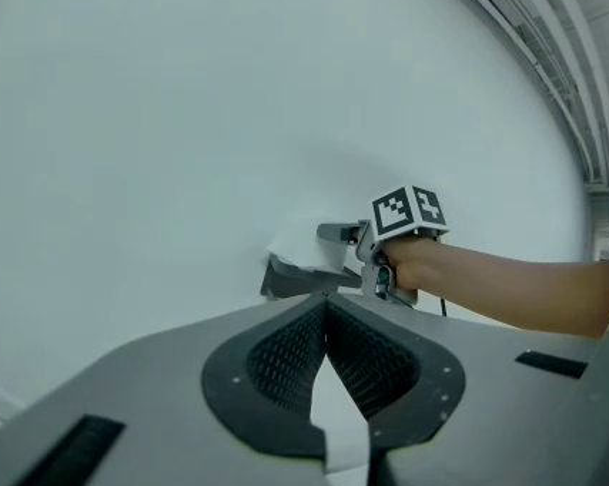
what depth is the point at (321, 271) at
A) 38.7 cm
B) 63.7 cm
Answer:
A)
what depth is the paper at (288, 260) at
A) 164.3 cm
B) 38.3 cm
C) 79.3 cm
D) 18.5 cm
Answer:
B)
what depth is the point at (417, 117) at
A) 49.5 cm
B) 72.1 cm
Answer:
A)
